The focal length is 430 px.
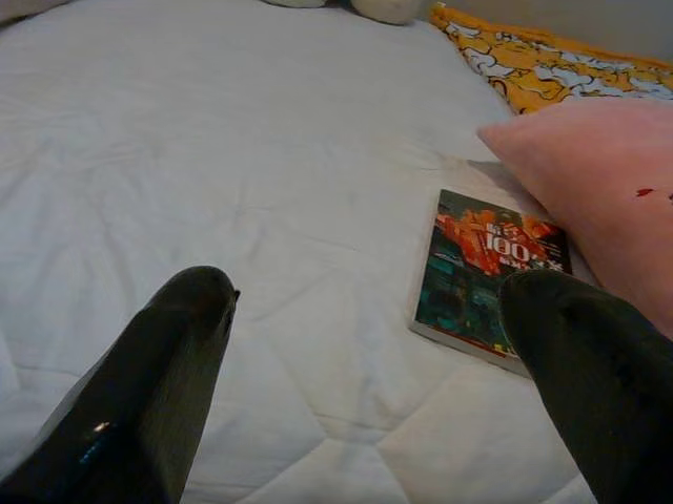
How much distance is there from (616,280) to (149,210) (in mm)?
408

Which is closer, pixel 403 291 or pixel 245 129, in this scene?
pixel 403 291

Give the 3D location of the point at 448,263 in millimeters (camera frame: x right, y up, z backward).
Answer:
(99, -13, -381)

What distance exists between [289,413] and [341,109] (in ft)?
1.516

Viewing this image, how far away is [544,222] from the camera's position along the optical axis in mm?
457

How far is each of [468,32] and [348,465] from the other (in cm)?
113.2

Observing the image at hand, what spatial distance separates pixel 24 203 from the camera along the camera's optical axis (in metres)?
0.349

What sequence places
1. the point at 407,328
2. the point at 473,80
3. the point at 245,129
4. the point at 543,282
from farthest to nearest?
the point at 473,80 > the point at 245,129 > the point at 407,328 > the point at 543,282

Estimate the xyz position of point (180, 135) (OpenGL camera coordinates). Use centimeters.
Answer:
(-17.8, 12.7, -47.8)

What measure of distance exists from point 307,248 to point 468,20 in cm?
108.1

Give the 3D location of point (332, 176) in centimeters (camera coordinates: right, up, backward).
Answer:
(-0.6, 8.0, -47.4)

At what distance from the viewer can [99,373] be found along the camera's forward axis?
0.201 feet

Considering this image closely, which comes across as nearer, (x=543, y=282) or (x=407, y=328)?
(x=543, y=282)

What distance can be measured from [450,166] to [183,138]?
0.327 m

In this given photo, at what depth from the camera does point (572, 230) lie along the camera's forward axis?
1.391 feet

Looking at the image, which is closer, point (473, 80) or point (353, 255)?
point (353, 255)

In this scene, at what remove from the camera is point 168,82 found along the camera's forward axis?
57.7cm

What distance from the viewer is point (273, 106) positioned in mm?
583

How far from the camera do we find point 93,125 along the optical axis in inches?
18.02

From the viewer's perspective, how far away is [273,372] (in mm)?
287

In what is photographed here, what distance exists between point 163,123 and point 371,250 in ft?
0.961

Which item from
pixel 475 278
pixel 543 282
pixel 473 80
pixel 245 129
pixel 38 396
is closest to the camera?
pixel 543 282

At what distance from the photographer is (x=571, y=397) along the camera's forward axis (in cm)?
7.7
